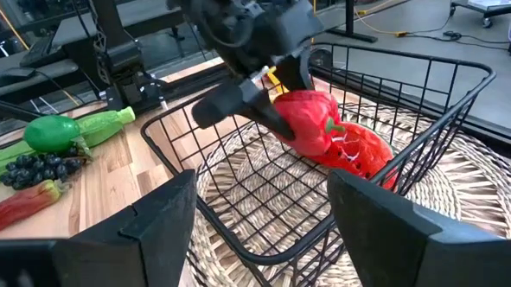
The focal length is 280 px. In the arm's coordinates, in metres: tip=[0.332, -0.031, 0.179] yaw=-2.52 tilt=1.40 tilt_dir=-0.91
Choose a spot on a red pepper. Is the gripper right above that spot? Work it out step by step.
Red pepper: pixel (31, 200)
Spot straight below the gripper: below the picture
Gap right in the picture ≈ -0.359 m
Gap up in the picture ≈ 0.214 m
Picture right, in the arm's axes = (cos(yaw), sin(yaw)) = (cos(-2.52), sin(-2.52)) = (-0.813, -0.582)
Picture up, in the arm's axes = (-sin(yaw), cos(yaw)) = (0.582, -0.813)
Move = gap right · picture right + gap up · picture up = -0.359 · (-0.813, -0.582) + 0.214 · (0.582, -0.813) = (0.416, 0.035) m
New position = tip + move = (0.332, -0.031) + (0.416, 0.035) = (0.748, 0.004) m
Distance to move = √(0.416² + 0.035²) = 0.417 m
Lined up (within 0.02 m)? 0.417 ≥ 0.02, so no
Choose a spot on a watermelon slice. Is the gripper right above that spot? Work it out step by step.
Watermelon slice: pixel (360, 153)
Spot straight below the gripper: below the picture
Gap right in the picture ≈ 0.100 m
Gap up in the picture ≈ 0.182 m
Picture right, in the arm's axes = (cos(yaw), sin(yaw)) = (cos(-2.52), sin(-2.52)) = (-0.813, -0.582)
Picture up, in the arm's axes = (-sin(yaw), cos(yaw)) = (0.582, -0.813)
Move = gap right · picture right + gap up · picture up = 0.100 · (-0.813, -0.582) + 0.182 · (0.582, -0.813) = (0.025, -0.206) m
New position = tip + move = (0.332, -0.031) + (0.025, -0.206) = (0.357, -0.237) m
Distance to move = √(0.025² + (-0.206)²) = 0.208 m
Lined up (within 0.02 m)? 0.208 ≥ 0.02, so no
